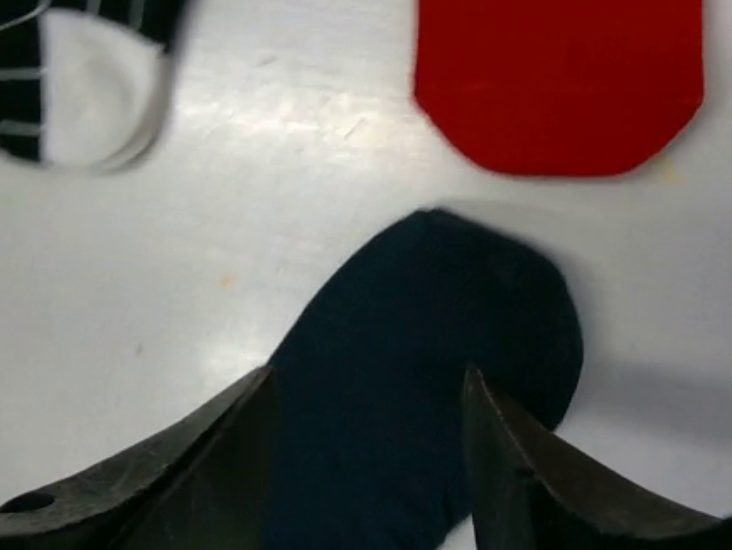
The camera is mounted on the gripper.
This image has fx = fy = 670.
**Question:** what depth is the striped sock at column 75, row 5 at
Measure in centimetres.
**Answer:** 22.1 cm

**Question:** what depth is the spot at pixel column 322, row 88 at
Measure in centimetres.
**Answer:** 21.1 cm

**Question:** what depth is the spot at pixel column 161, row 250 at
Measure in centimetres.
**Answer:** 23.3 cm

**Question:** what depth is the spot at pixel column 699, row 280 at
Measure in centimetres.
**Answer:** 18.8 cm

**Question:** what depth is the spot at pixel column 370, row 314 at
Measure in centimetres.
**Answer:** 20.5 cm

**Question:** what depth is the spot at pixel column 139, row 520 at
Measure in centimetres.
**Answer:** 7.2 cm

